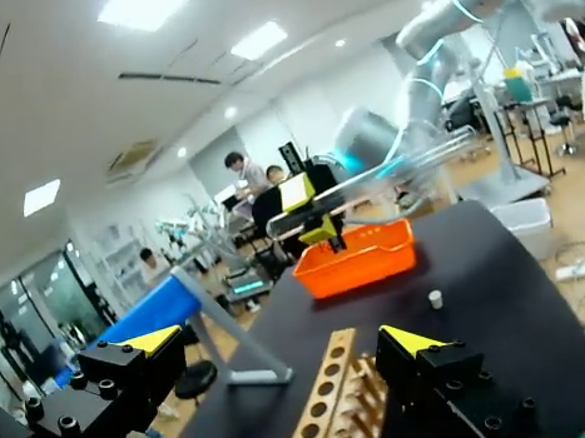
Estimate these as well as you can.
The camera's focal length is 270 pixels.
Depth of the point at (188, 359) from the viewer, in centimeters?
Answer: 227.1 centimeters
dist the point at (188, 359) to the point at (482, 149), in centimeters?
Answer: 472.1 centimeters
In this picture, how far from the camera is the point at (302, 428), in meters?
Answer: 0.220 meters
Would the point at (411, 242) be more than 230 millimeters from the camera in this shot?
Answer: yes
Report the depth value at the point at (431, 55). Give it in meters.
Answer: 0.508 meters
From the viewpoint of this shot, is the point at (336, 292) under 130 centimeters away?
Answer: yes
